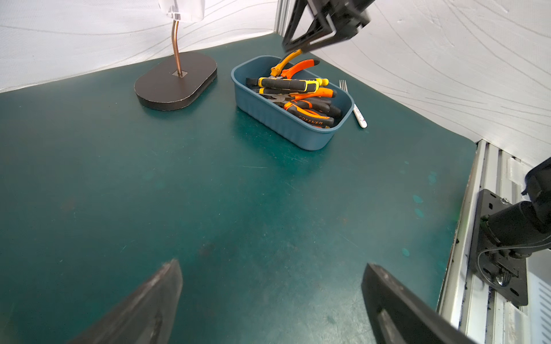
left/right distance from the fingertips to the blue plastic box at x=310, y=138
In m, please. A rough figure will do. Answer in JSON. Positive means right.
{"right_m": 0.07}
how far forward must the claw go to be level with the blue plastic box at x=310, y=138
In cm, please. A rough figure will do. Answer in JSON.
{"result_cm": 27}
